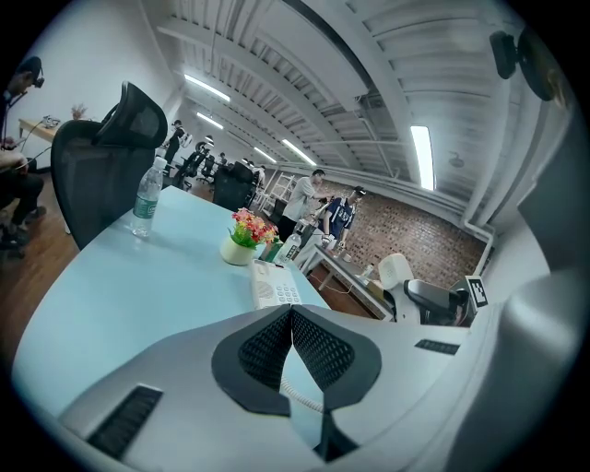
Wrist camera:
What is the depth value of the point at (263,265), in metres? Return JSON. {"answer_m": 0.45}
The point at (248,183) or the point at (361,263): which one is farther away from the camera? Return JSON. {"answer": "point at (361,263)"}
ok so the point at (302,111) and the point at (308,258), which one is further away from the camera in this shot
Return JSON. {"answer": "point at (302,111)"}
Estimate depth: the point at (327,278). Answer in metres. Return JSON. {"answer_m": 2.36}
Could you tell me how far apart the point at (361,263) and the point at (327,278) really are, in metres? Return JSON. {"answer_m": 1.12}
